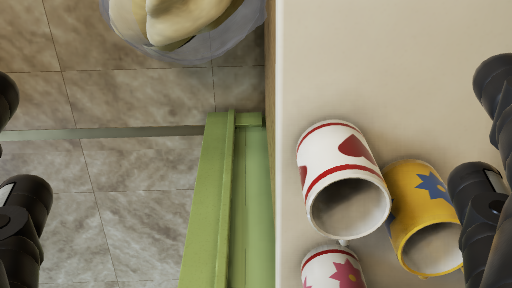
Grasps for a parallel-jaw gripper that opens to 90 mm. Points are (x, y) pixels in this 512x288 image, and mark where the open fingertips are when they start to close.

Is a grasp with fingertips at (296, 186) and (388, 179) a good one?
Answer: Yes

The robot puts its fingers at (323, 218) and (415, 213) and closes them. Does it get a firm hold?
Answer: No

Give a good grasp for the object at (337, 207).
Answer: [[294, 200], [391, 172]]

